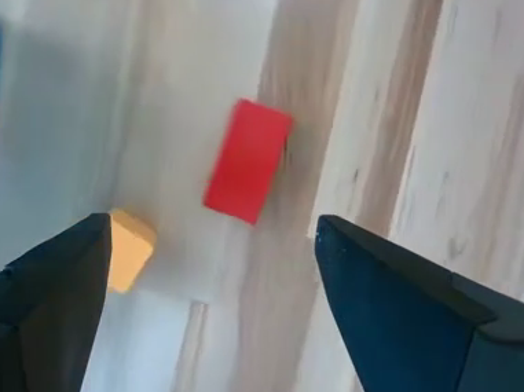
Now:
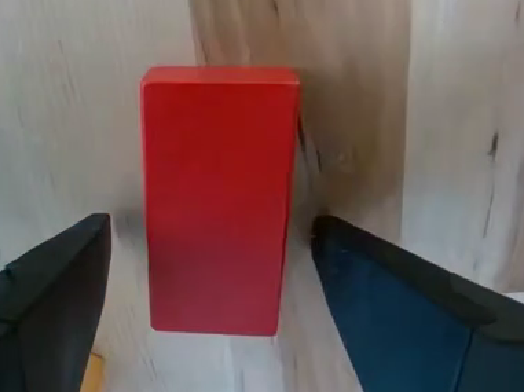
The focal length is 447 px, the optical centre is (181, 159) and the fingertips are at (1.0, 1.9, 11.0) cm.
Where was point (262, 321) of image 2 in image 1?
[251, 211]
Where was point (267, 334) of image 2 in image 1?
[250, 221]
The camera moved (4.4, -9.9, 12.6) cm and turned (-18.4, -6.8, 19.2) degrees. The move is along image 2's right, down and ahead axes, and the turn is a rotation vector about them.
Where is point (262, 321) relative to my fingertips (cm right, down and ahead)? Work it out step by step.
Match in image 1: (251, 211)
Lens distortion: small
Without the rotation = (251, 211) rotated by (18.4, 6.8, -19.2) degrees = (298, 31)
Shift in y = 31 - 321 = -290 px
Pixels from centre = 31 - 159 = -128 px
Depth = (focal length · move down - pixels from centre · move ahead) / shift = (447 · (-9.9) - (-128) · 12.6) / (-290) = (-4425.3 - (-1612.8)) / (-290) = -2812.5 / (-290) = 9.7 cm
Right of the camera = (x - centre x) · depth / focal length = (262 - 181) · 9.7 / 447 = 1.8 cm
Down from the camera = (y - centre y) · depth / focal length = (321 - 159) · 9.7 / 447 = 3.5 cm
From the fingertips = (right, down, depth) - fingertips = (1.8, 3.5, 9.7) - (1.0, 1.9, 11.0) = (0.8, 1.6, -1.3) cm
Would closing now pinch that exact spot? maybe
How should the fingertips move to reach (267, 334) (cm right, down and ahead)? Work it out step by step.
Match in image 1: (250, 221)
Lens distortion: small
Without the rotation = (250, 221) rotated by (18.4, 6.8, -19.2) degrees = (299, 42)
Shift in y = 42 - 334 = -292 px
Pixels from centre = 42 - 159 = -117 px
Depth = (focal length · move down - pixels from centre · move ahead) / shift = (447 · (-9.9) - (-117) · 12.6) / (-292) = (-4425.3 - (-1474.2)) / (-292) = -2951.1 / (-292) = 10.1 cm
Right of the camera = (x - centre x) · depth / focal length = (267 - 181) · 10.1 / 447 = 1.9 cm
Down from the camera = (y - centre y) · depth / focal length = (334 - 159) · 10.1 / 447 = 4.0 cm
From the fingertips = (right, down, depth) - fingertips = (1.9, 4.0, 10.1) - (1.0, 1.9, 11.0) = (0.9, 2.1, -0.9) cm
Would closing now pinch that exact spot? maybe
